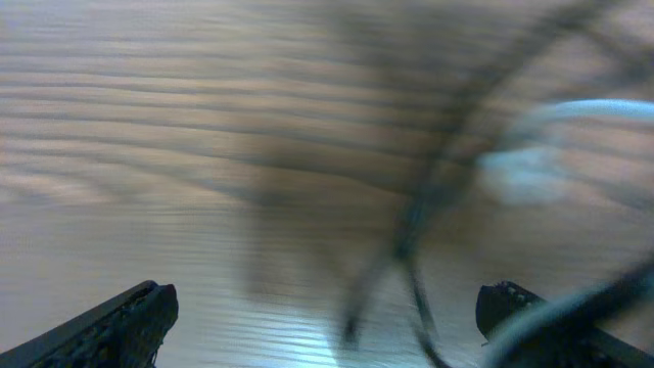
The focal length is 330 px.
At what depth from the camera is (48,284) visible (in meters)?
0.17

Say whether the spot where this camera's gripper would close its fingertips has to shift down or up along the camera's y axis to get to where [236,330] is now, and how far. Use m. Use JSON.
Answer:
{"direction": "down", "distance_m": 0.036}

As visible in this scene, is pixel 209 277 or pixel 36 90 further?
pixel 36 90

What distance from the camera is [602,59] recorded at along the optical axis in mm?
162

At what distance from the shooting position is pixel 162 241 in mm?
168

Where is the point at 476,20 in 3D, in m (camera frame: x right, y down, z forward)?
(0.077, -0.086, 0.172)

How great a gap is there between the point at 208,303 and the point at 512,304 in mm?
133

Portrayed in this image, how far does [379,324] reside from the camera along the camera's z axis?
0.498 feet

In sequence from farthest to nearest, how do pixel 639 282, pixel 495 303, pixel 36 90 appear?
pixel 36 90 > pixel 639 282 > pixel 495 303

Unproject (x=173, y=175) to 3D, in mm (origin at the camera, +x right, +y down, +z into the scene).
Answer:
(-82, -5, 173)

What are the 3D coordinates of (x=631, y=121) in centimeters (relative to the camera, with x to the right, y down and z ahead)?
(14.4, -3.0, 15.6)

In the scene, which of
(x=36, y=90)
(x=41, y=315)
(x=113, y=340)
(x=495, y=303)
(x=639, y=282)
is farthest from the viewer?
(x=36, y=90)

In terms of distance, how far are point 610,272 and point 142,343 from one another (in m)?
0.18

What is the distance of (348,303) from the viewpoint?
155mm

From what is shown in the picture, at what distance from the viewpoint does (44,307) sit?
0.551ft

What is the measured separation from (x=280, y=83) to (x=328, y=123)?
0.04m

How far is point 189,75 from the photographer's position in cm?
18.2

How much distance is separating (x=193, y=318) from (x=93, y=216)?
0.254ft

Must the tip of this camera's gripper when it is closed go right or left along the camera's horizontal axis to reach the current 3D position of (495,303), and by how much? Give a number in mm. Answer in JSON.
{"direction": "right", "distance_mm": 48}

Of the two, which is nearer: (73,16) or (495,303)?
(495,303)

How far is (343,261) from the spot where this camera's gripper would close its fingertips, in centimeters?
6.3

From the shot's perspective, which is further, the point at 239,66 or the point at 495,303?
the point at 239,66

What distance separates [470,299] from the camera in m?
0.15

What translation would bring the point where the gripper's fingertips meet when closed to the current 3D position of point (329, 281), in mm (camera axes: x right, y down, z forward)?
(1, 12, 62)

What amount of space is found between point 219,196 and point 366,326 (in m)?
0.10

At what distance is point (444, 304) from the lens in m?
0.15
